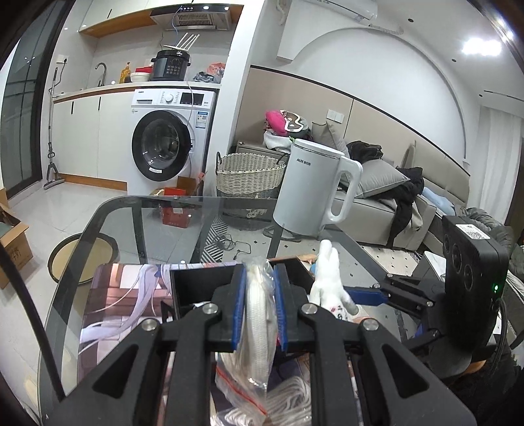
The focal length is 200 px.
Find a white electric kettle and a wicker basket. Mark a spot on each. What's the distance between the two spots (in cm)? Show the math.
White electric kettle: pixel (311, 187), depth ≈ 46.2 cm
Wicker basket: pixel (249, 174), depth ≈ 108.9 cm
Difference across the image ≈ 24.9 cm
Depth difference = 108.9 − 46.2 = 62.7 cm
Distance = √(difference across the image² + depth difference²) = √(24.9² + 62.7²) = 67.5 cm
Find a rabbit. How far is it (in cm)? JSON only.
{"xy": [327, 279], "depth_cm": 17.8}
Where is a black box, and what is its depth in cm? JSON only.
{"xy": [203, 285], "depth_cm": 23.8}
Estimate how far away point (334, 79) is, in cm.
151.8
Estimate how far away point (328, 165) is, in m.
0.434
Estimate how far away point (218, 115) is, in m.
1.175
